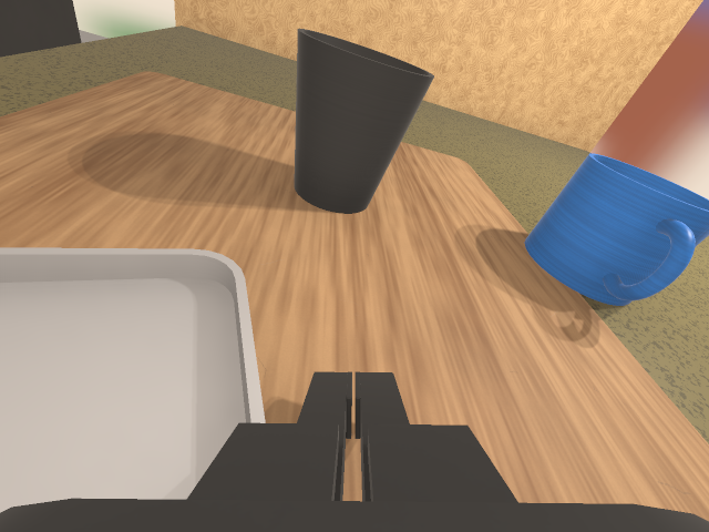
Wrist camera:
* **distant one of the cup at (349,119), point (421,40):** point (421,40)
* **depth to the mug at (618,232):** 21 centimetres
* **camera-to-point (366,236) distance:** 22 centimetres
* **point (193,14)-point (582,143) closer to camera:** point (193,14)
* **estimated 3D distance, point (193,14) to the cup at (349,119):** 73 centimetres
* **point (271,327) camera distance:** 14 centimetres
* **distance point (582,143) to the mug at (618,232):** 93 centimetres
